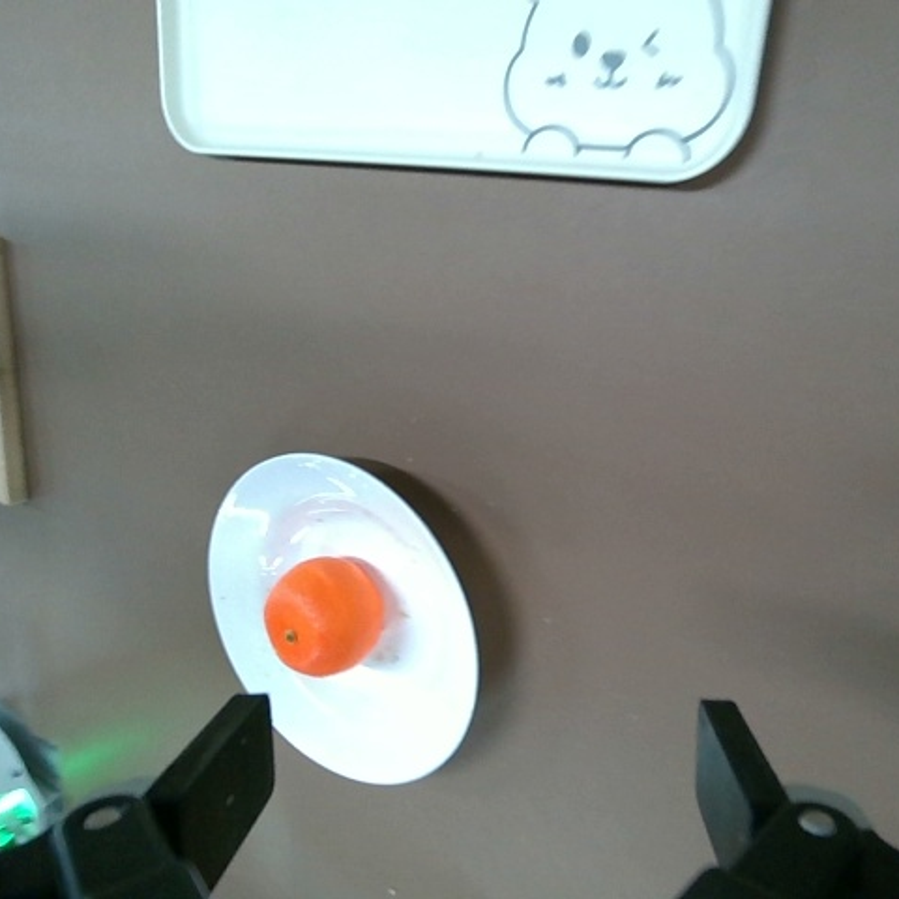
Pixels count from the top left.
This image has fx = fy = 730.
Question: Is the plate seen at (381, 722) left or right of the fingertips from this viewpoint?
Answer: left

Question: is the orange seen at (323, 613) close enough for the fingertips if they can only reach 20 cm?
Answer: nope

